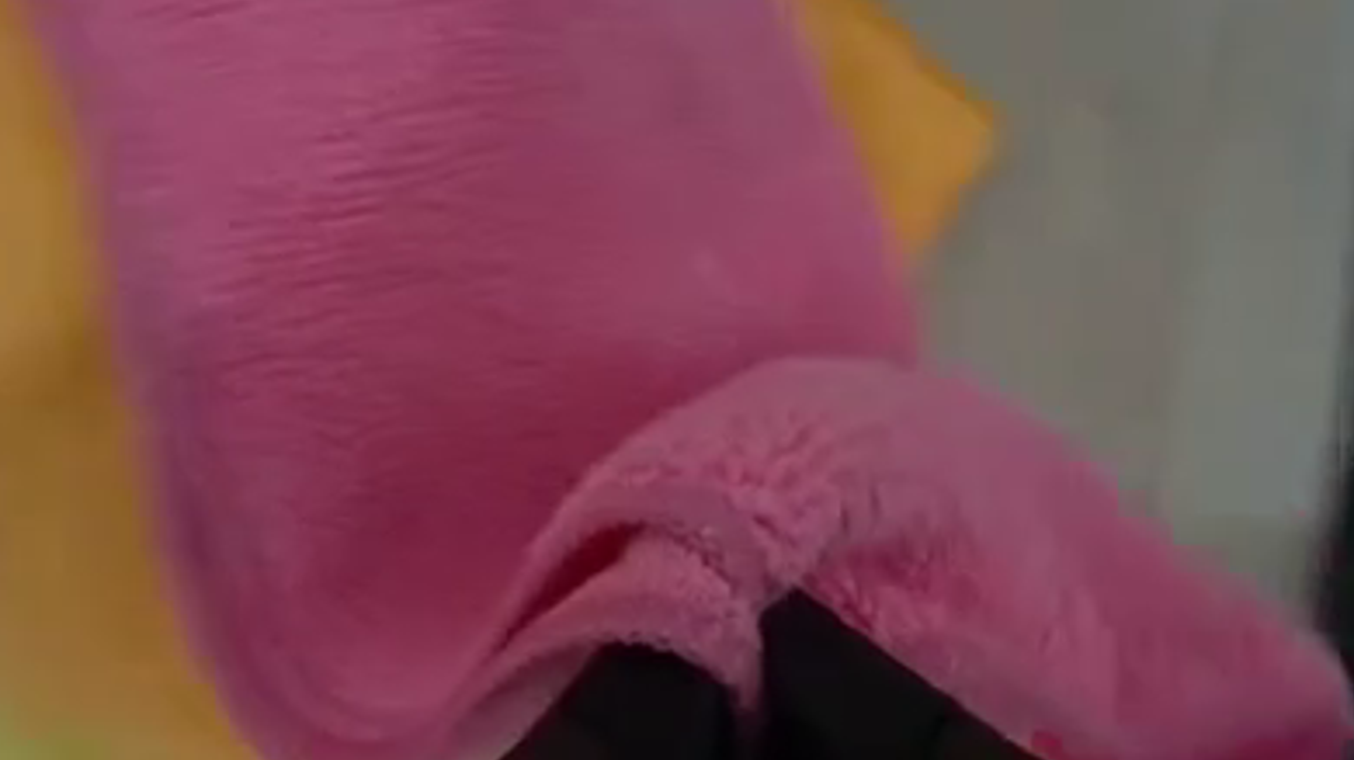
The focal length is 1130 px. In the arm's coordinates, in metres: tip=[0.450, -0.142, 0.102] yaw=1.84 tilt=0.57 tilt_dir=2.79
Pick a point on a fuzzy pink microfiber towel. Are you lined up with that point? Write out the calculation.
Fuzzy pink microfiber towel: pixel (543, 414)
Where the gripper would land: (562, 603)
Gap right in the image: about -0.003 m
Gap up in the image: about 0.028 m
Image right, in the arm's axes = (cos(yaw), sin(yaw)) = (cos(1.84), sin(1.84)) = (-0.266, 0.964)
Image up, in the arm's axes = (-sin(yaw), cos(yaw)) = (-0.964, -0.266)
Move = gap right * image right + gap up * image up = -0.003 * (-0.266, 0.964) + 0.028 * (-0.964, -0.266) = (-0.026, -0.010) m
Goal = tip + move = (0.450, -0.142) + (-0.026, -0.010) = (0.424, -0.152) m
Length of the move = sqrt((-0.026)^2 + (-0.010)^2) = 0.028 m
Lined up (within 0.02 m)? 0.028 >= 0.02, so no
